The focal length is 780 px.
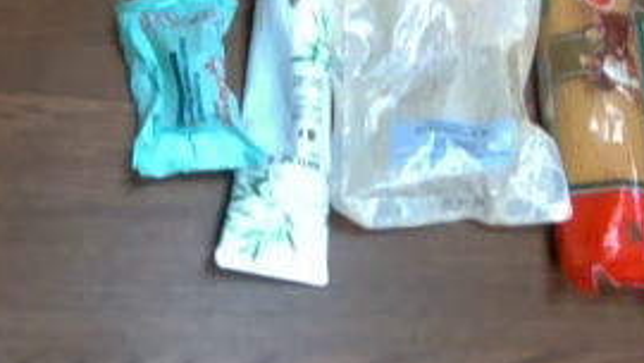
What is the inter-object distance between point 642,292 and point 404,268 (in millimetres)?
159

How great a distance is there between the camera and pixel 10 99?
1.527ft

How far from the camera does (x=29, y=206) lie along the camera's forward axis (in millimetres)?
452

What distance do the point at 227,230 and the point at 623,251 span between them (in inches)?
9.36

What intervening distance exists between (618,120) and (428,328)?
179mm

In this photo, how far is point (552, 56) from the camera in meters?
0.539

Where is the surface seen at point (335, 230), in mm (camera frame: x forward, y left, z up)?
(493, -7, -30)

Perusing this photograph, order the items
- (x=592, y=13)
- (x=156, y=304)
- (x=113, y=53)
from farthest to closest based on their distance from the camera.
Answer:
(x=592, y=13) > (x=113, y=53) > (x=156, y=304)

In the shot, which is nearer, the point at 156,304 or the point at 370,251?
the point at 156,304

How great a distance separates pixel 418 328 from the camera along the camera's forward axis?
0.491 metres

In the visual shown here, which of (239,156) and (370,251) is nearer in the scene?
(239,156)

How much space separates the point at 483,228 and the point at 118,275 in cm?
23.4

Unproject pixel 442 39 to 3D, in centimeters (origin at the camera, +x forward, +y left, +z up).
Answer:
(51.4, -7.7, 9.3)

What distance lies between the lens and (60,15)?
0.487 m

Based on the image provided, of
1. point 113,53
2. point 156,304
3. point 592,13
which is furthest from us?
point 592,13

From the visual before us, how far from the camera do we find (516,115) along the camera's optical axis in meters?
0.517

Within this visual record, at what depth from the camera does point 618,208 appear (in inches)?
19.59

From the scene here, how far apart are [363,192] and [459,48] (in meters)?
0.116

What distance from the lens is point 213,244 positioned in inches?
18.61

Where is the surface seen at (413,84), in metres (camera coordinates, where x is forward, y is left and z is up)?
(0.505, -0.057, 0.062)

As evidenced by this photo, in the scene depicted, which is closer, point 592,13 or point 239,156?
point 239,156

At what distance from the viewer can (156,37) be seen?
46.7 cm

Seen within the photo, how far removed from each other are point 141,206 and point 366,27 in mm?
187
